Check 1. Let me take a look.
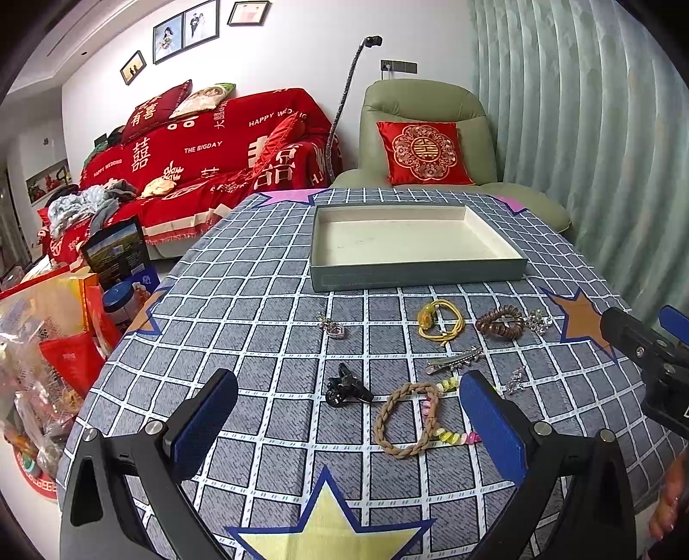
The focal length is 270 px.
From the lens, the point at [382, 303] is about 29 centimeters away.
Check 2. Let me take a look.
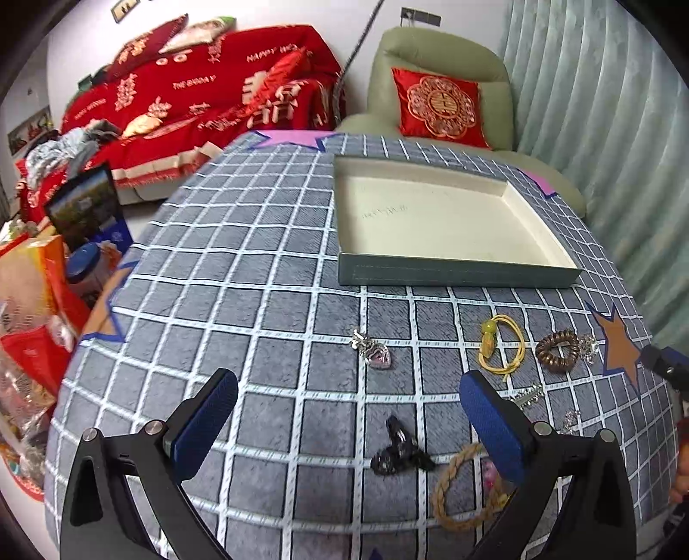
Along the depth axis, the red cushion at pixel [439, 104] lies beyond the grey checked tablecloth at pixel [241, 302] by 64 centimeters.
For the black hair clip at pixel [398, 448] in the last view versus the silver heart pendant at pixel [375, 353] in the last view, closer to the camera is the black hair clip.
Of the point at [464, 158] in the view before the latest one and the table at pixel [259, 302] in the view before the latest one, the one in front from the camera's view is the table at pixel [259, 302] in the view before the latest one.
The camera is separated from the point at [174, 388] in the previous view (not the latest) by 20 centimeters.
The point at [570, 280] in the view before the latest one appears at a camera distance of 32 centimeters.
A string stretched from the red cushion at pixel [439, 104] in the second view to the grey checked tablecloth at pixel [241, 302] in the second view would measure 113 centimeters.
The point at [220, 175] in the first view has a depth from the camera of 130 centimeters.
